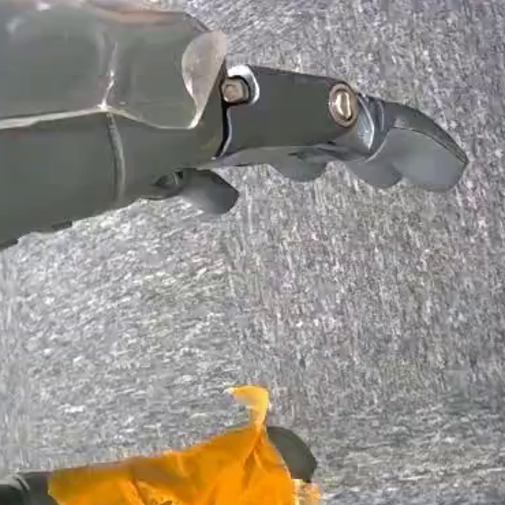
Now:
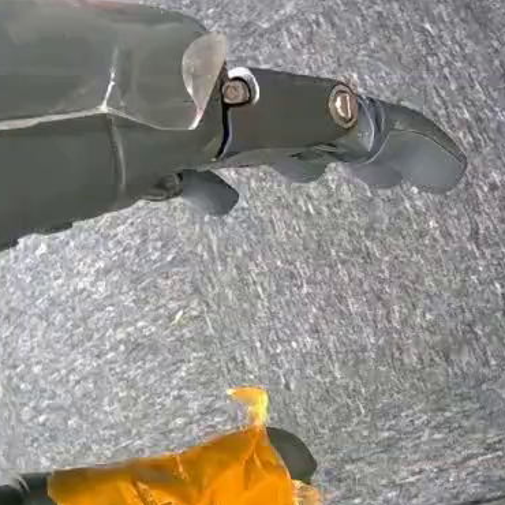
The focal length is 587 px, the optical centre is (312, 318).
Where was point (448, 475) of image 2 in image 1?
[453, 481]
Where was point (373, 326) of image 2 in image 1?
[401, 318]
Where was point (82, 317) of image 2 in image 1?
[102, 256]
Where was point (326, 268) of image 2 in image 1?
[363, 250]
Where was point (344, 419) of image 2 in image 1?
[356, 406]
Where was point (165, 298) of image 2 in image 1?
[190, 251]
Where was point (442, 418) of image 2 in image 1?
[458, 422]
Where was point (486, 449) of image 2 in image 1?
[497, 462]
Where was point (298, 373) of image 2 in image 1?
[315, 351]
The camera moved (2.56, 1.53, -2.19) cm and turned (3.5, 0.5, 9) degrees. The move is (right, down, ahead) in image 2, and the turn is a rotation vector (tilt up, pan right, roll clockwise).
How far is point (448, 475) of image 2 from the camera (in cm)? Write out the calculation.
Same point in image 1: (453, 481)
Lens distortion: small
Without the rotation = (453, 481) rotated by (-3.5, -0.5, -9) degrees = (477, 495)
Parallax in x = 477 - 448 = 29 px
Pixels from centre = 477 - 312 = 165 px
Depth = (focal length * move right - pixels from centre * move ahead) / parallax = (587 * 2.56 - 165 * (-2.19)) / 29 = (1502.72 - (-361.35)) / 29 = 1864.07 / 29 = 64.3 cm
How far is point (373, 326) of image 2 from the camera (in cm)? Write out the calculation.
Same point in image 1: (401, 318)
Lens distortion: small
Without the rotation = (401, 318) rotated by (-3.5, -0.5, -9) degrees = (398, 340)
Parallax in x = 398 - 373 = 25 px
Pixels from centre = 398 - 312 = 86 px
Depth = (focal length * move right - pixels from centre * move ahead) / parallax = (587 * 2.56 - 86 * (-2.19)) / 25 = (1502.72 - (-188.34)) / 25 = 1691.06 / 25 = 67.6 cm
